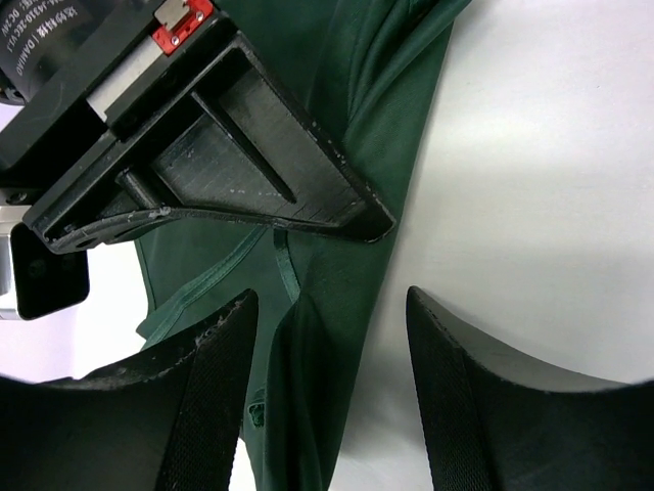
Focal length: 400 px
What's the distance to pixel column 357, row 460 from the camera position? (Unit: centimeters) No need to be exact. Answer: 17 cm
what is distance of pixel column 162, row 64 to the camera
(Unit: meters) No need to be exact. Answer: 0.12 m
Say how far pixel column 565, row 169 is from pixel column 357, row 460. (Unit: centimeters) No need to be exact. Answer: 14 cm
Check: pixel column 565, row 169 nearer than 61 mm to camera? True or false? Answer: false
